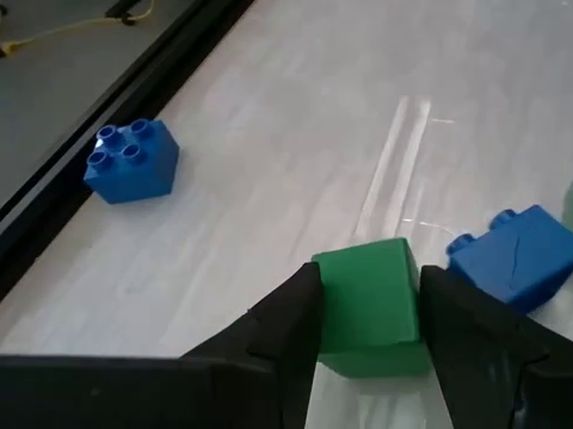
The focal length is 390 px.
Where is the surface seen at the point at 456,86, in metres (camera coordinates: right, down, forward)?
(0.082, -0.062, 0.179)

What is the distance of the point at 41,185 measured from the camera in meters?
0.194

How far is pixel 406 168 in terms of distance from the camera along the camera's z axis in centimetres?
15.9

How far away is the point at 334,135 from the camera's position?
18.0 centimetres

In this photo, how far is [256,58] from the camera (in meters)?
0.230

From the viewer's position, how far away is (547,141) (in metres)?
0.150

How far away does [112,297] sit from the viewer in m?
0.158

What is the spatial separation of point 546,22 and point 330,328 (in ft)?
0.671

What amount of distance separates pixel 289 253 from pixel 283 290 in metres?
0.062

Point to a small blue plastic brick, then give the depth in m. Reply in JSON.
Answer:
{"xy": [516, 257], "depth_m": 0.096}

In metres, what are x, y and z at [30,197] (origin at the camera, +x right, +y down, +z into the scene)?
(-0.118, -0.008, 0.190)

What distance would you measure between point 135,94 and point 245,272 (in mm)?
134

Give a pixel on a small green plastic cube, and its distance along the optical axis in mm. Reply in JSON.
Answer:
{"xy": [365, 305], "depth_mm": 96}

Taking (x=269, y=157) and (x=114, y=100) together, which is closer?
(x=269, y=157)

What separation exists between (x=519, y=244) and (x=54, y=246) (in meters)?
0.185

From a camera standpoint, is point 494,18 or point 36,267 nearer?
point 36,267

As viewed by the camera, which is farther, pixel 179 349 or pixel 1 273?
pixel 1 273

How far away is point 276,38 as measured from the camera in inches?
9.36

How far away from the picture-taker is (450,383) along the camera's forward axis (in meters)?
0.079
